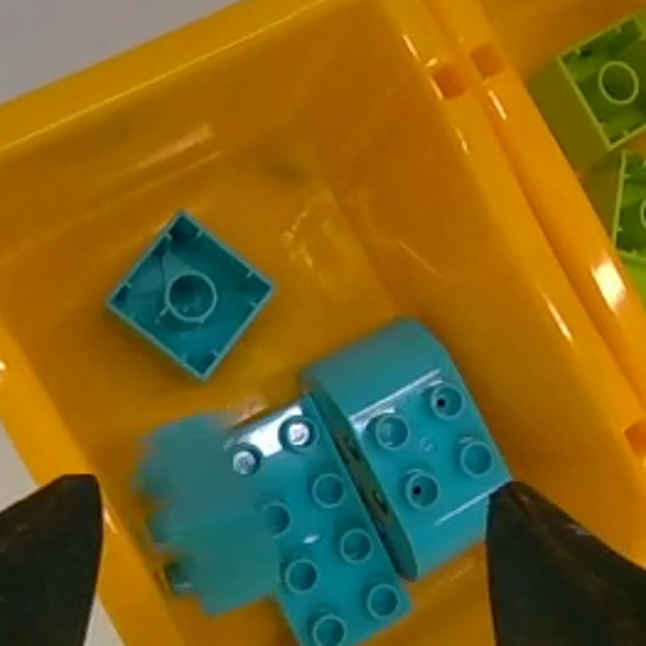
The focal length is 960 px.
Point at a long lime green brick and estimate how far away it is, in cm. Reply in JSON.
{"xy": [622, 79], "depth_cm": 28.0}
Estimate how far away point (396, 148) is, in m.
0.227
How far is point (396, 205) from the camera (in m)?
0.242
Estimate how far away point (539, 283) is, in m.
0.205
